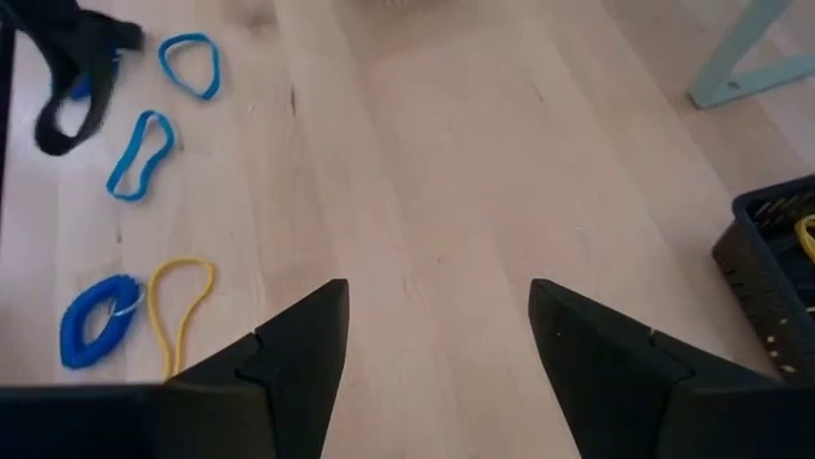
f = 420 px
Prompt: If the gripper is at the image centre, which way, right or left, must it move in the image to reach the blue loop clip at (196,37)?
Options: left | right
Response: left

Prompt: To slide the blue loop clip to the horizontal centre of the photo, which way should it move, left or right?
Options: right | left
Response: right

